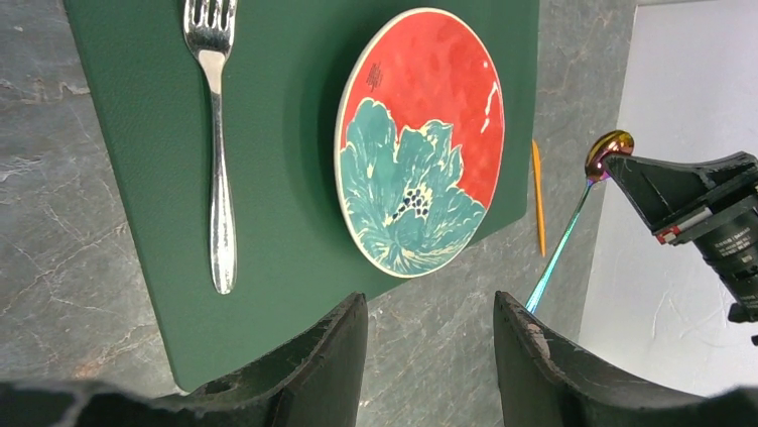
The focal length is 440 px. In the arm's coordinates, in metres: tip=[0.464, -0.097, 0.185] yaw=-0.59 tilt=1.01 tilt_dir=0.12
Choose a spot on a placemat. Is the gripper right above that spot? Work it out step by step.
Placemat: pixel (300, 39)
Spot straight below the gripper: (202, 221)
Offset right in the picture: about 0.076 m
Offset up in the picture: about 0.105 m
Picture right, in the arm's axes = (cos(yaw), sin(yaw)) = (cos(-0.59), sin(-0.59)) = (0.831, -0.556)
Picture up, in the arm's axes = (-sin(yaw), cos(yaw)) = (0.556, 0.831)
Move = offset right * picture right + offset up * picture up = 0.076 * (0.831, -0.556) + 0.105 * (0.556, 0.831) = (0.122, 0.045) m
New position = tip + move = (0.464, -0.097) + (0.122, 0.045) = (0.586, -0.052) m
Distance to move = sqrt(0.122^2 + 0.045^2) = 0.130 m
Lined up (within 0.02 m)? 0.130 >= 0.02, so no
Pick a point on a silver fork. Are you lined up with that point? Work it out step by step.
Silver fork: pixel (209, 25)
Spot straight below the gripper: (202, 221)
Offset right in the picture: about 0.016 m
Offset up in the picture: about 0.105 m
Picture right, in the arm's axes = (cos(yaw), sin(yaw)) = (cos(-0.59), sin(-0.59)) = (0.831, -0.556)
Picture up, in the arm's axes = (-sin(yaw), cos(yaw)) = (0.556, 0.831)
Move = offset right * picture right + offset up * picture up = 0.016 * (0.831, -0.556) + 0.105 * (0.556, 0.831) = (0.072, 0.078) m
New position = tip + move = (0.464, -0.097) + (0.072, 0.078) = (0.536, -0.019) m
Distance to move = sqrt(0.072^2 + 0.078^2) = 0.106 m
Lined up (within 0.02 m)? 0.106 >= 0.02, so no
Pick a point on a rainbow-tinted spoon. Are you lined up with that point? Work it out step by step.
Rainbow-tinted spoon: pixel (615, 141)
Spot straight below the gripper: (202, 221)
Offset right in the picture: about 0.328 m
Offset up in the picture: about 0.032 m
Picture right, in the arm's axes = (cos(yaw), sin(yaw)) = (cos(-0.59), sin(-0.59)) = (0.831, -0.556)
Picture up, in the arm's axes = (-sin(yaw), cos(yaw)) = (0.556, 0.831)
Move = offset right * picture right + offset up * picture up = 0.328 * (0.831, -0.556) + 0.032 * (0.556, 0.831) = (0.290, -0.156) m
New position = tip + move = (0.464, -0.097) + (0.290, -0.156) = (0.754, -0.253) m
Distance to move = sqrt(0.290^2 + (-0.156)^2) = 0.329 m
Lined up (within 0.02 m)? 0.329 >= 0.02, so no
